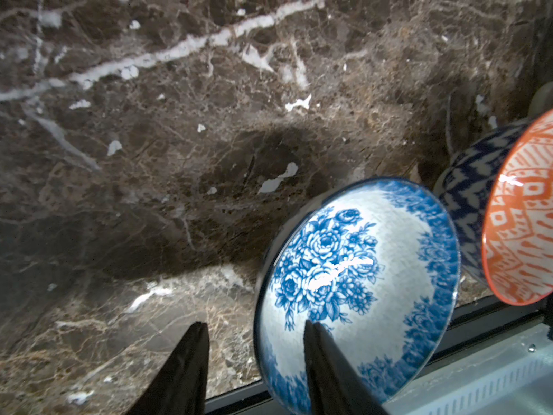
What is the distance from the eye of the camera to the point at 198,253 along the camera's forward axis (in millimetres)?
138

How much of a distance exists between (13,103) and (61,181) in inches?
1.44

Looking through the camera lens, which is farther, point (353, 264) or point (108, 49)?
point (353, 264)

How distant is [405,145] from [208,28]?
15.1 cm

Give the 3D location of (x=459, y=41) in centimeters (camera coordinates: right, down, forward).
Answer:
(13.2, -11.3, 17.8)

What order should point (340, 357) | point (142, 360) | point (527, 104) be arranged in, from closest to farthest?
point (340, 357), point (142, 360), point (527, 104)

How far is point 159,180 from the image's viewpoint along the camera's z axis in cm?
12.2

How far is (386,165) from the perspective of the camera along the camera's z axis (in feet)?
0.58

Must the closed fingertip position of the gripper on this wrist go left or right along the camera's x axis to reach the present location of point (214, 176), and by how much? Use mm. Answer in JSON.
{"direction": "left", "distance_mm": 28}

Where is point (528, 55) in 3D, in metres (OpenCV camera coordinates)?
(0.205, -0.116, 0.206)

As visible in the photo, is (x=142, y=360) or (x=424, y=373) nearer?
(x=142, y=360)

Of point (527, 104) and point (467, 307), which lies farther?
point (467, 307)

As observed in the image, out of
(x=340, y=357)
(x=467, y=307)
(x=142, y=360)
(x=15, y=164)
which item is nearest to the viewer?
(x=340, y=357)

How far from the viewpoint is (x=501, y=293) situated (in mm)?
161

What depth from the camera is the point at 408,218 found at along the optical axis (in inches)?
5.45

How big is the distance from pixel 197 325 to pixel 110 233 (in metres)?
0.07

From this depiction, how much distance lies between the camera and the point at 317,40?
139 millimetres

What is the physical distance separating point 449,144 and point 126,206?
0.764 ft

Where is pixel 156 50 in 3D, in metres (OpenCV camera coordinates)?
(-0.061, -0.074, 0.110)

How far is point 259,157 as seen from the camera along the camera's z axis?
140mm

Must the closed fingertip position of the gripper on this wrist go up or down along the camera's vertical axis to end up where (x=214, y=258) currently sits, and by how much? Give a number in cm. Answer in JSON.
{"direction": "up", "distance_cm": 1.8}

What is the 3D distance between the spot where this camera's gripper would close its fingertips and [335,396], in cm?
3.8

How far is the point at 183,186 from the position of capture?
12.8 centimetres

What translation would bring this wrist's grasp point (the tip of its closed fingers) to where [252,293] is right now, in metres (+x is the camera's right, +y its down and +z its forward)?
(-0.008, 0.006, 0.061)

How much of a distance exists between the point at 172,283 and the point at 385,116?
0.17 metres

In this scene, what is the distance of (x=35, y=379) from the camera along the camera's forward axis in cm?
11.8

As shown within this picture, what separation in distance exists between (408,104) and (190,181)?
6.25 inches
